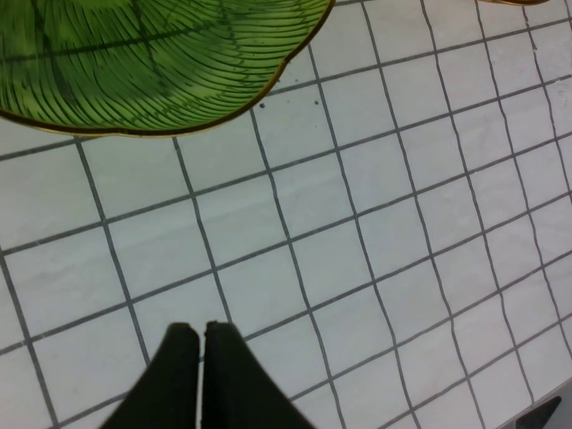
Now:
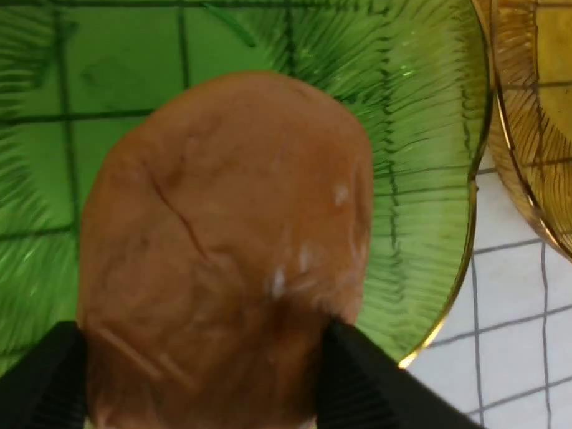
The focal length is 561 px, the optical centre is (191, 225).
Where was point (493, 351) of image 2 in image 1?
[396, 82]
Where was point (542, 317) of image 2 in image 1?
[433, 54]
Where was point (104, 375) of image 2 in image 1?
moved
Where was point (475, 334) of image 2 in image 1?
[378, 67]
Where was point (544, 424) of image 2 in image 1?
[457, 145]
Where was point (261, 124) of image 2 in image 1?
out of view
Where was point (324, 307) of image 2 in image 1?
moved
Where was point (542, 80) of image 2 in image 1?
out of view
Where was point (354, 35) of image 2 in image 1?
out of view
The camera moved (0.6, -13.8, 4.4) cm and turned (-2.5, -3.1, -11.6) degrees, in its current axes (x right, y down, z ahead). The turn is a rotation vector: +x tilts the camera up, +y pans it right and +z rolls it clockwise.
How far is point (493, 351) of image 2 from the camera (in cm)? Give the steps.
Same point in image 1: (396, 82)
Lens distortion: small
Corrected for the turn = (396, 82) rotated by (2.5, 3.1, 11.6) degrees = (462, 101)
Disparity in y = 101 - 351 = -250 px
Pixels from centre = 101 - 225 = -124 px
Depth = (focal length * move down - pixels from centre * move ahead) / disparity = (561 * (-13.8) - (-124) * 4.4) / (-250) = (-7741.8 - (-545.6)) / (-250) = -7196.2 / (-250) = 28.8 cm
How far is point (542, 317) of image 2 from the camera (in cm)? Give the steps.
Same point in image 1: (433, 54)
Lens distortion: small
Corrected for the turn = (433, 54) rotated by (2.5, 3.1, 11.6) degrees = (507, 80)
Disparity in y = 80 - 317 = -237 px
Pixels from centre = 80 - 225 = -145 px
Depth = (focal length * move down - pixels from centre * move ahead) / disparity = (561 * (-13.8) - (-145) * 4.4) / (-237) = (-7741.8 - (-638)) / (-237) = -7103.8 / (-237) = 30.0 cm
